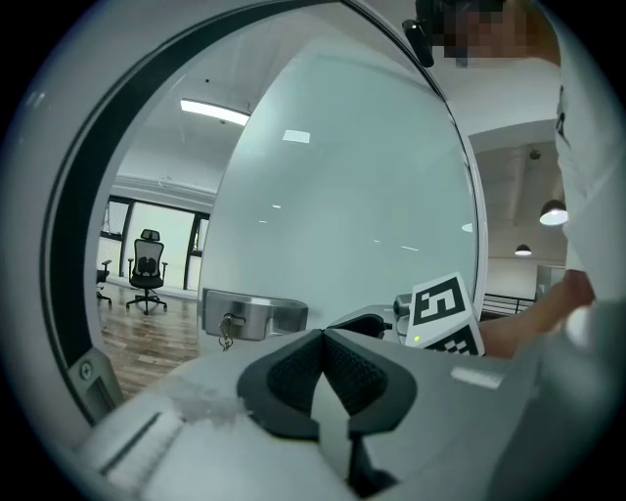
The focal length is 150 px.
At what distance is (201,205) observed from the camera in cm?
244.0

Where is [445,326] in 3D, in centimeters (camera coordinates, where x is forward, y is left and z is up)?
(8.4, -10.0, -5.7)

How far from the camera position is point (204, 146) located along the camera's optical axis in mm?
2175

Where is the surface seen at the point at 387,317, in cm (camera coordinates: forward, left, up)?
(17.2, -9.4, -8.5)

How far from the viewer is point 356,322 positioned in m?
0.212

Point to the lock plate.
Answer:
(254,312)

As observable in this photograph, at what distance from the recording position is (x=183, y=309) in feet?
6.044

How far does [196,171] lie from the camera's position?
218.6cm

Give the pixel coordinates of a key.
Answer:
(228, 337)

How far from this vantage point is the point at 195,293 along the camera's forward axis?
2.477 meters

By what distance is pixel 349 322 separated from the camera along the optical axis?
0.216 m

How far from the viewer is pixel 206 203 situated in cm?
243.4
